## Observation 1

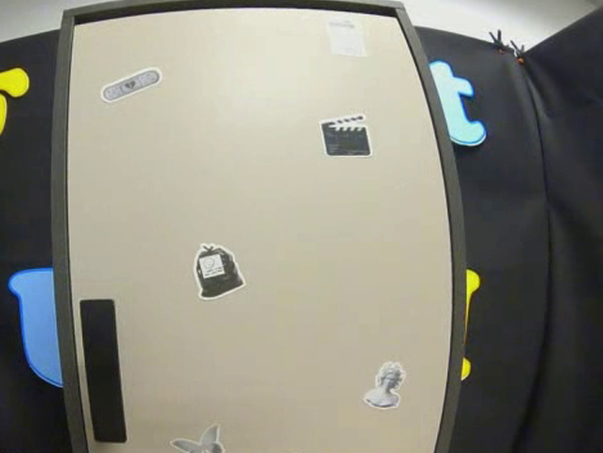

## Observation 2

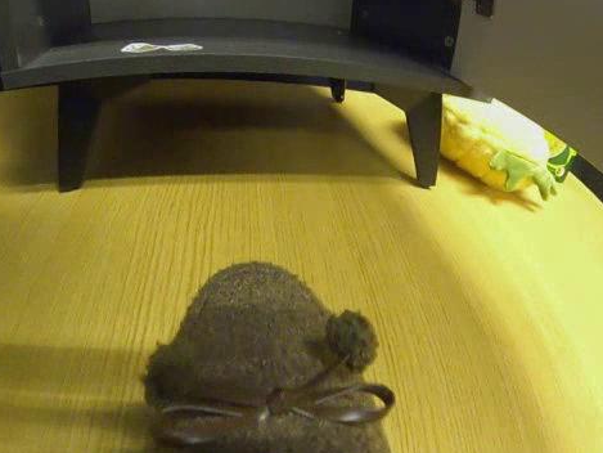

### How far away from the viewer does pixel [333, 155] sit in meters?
0.421 meters from the camera.

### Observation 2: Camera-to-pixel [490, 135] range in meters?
It's about 0.375 meters away.

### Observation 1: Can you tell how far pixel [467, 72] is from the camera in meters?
Pixel [467, 72] sits about 1.147 meters away.

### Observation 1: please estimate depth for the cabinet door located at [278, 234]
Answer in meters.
0.363 meters or so.

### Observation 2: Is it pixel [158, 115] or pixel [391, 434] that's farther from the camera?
Pixel [158, 115].

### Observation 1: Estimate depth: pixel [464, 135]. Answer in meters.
1.090 meters, roughly.

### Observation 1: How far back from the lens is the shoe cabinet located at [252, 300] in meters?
The shoe cabinet located at [252, 300] sits about 0.352 meters away.

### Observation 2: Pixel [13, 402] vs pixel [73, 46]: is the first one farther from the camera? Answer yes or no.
No.

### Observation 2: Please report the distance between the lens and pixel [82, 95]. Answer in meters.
Looks like 0.278 meters.

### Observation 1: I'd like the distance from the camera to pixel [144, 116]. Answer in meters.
0.360 meters.

